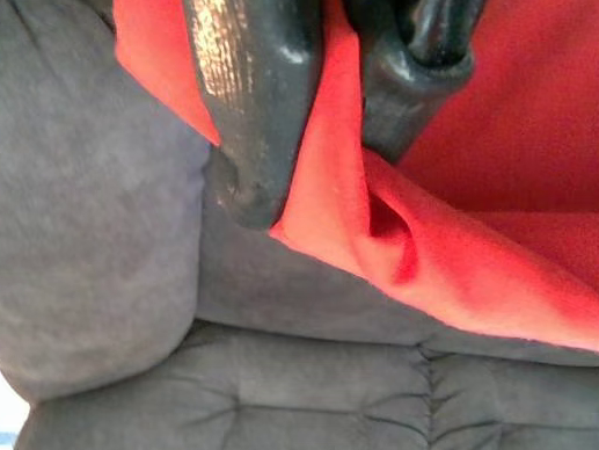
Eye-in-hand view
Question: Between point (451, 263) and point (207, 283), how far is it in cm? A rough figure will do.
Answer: 66

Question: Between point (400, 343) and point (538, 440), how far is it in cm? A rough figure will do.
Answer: 34

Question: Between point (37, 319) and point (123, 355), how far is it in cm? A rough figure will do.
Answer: 17

